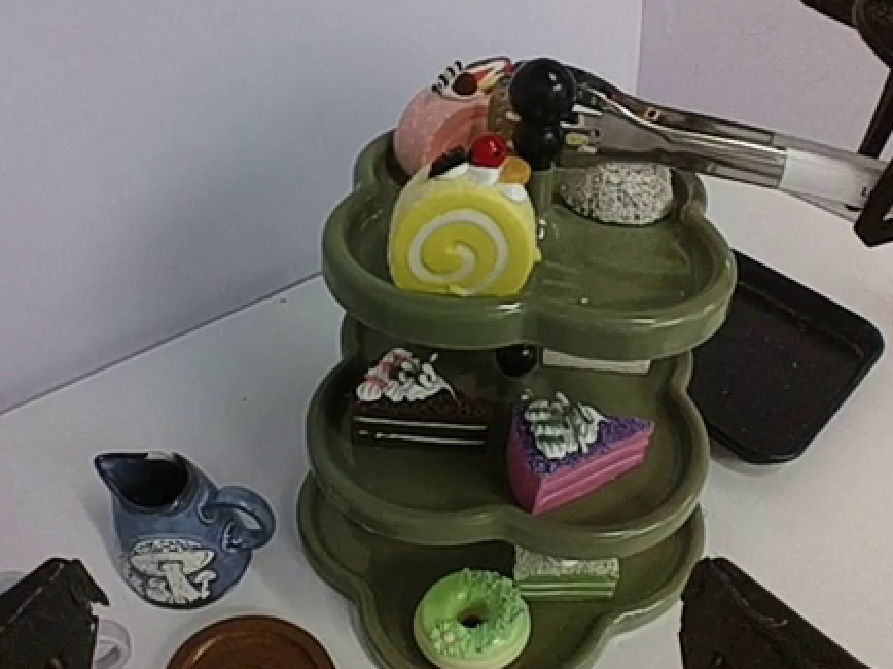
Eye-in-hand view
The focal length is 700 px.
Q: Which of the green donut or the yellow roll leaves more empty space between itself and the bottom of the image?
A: the yellow roll
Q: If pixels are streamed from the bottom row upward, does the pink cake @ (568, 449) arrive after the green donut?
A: yes
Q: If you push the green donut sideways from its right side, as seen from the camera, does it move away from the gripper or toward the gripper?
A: toward the gripper
